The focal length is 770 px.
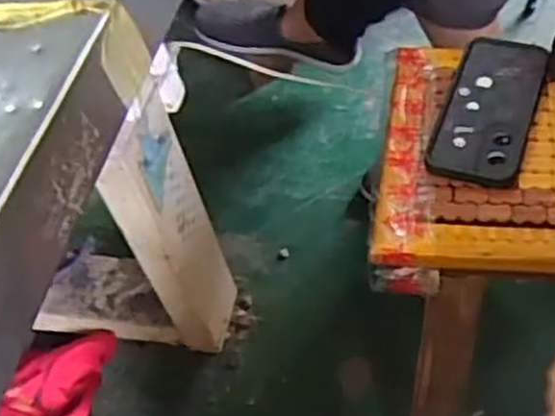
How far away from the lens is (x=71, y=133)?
1.329ft

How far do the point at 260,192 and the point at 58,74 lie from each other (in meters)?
0.85

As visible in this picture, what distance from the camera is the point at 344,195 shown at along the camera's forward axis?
4.077 ft

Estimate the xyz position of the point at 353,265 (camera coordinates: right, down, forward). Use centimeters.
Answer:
(11.7, 8.8, 116.7)

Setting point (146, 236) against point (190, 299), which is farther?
point (190, 299)

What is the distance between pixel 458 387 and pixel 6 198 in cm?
53.3

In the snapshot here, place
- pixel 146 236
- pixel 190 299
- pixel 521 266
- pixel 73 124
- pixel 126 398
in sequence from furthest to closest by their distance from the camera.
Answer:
pixel 126 398, pixel 190 299, pixel 146 236, pixel 521 266, pixel 73 124

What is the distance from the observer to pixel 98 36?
42.6cm

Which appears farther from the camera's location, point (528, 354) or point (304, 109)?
point (304, 109)

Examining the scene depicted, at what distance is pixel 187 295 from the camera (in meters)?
0.93

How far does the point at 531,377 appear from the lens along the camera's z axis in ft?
3.14

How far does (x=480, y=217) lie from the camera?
1.984ft

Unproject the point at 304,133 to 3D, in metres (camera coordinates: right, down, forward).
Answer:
(0.049, -0.132, 1.350)

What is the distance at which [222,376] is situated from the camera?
1066mm

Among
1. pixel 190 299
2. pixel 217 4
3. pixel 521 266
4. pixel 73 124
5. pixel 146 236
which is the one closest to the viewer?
pixel 73 124

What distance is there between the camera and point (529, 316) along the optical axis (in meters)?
0.94

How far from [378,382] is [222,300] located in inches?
9.48

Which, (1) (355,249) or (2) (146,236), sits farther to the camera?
(1) (355,249)

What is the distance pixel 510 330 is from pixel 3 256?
0.73 meters

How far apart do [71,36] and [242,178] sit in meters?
0.86

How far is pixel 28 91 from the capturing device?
407 millimetres

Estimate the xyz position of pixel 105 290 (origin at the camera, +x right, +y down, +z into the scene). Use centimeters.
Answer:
(-22.8, 11.0, 106.9)

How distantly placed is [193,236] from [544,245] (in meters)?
0.47
